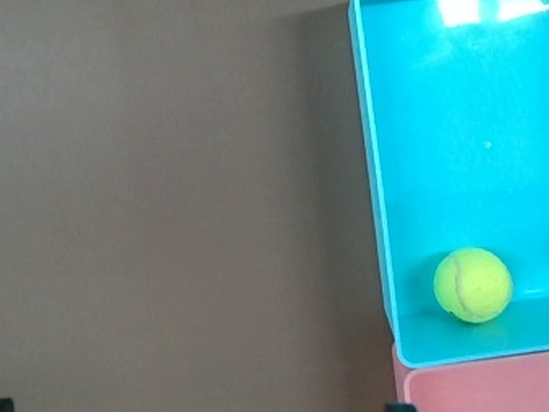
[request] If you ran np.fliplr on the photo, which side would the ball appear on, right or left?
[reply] left
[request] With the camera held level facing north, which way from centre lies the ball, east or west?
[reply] east
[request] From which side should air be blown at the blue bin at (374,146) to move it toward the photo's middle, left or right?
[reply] right
